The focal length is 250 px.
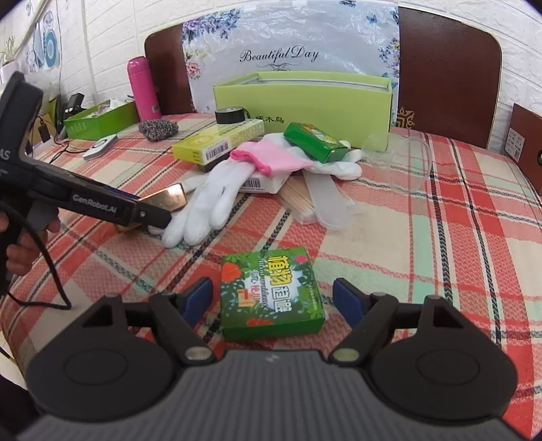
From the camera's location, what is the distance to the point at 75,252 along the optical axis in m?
0.216

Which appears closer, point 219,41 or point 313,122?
point 313,122

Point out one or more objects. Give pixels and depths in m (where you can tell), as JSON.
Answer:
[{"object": "green printed box", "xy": [271, 291], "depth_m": 0.152}, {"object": "clear plastic cup", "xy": [399, 159]}]

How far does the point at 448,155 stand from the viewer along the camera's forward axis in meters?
0.311

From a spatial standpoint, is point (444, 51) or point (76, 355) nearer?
point (76, 355)

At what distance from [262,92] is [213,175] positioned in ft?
0.582

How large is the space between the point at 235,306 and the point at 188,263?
2.95 inches

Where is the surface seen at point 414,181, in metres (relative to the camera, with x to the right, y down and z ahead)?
(0.178, -0.047, 0.274)

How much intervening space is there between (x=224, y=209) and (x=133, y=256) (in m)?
0.099

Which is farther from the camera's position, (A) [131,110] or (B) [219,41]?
(A) [131,110]

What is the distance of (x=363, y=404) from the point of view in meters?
0.038

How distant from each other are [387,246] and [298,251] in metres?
0.083

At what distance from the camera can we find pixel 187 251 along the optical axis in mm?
211

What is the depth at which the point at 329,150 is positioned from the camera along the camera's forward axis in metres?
0.266

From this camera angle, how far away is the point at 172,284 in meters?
0.184

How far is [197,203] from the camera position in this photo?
224 millimetres

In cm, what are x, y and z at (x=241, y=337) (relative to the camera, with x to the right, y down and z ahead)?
(-1.8, 7.2, 14.3)

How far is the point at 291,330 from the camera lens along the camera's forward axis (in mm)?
139
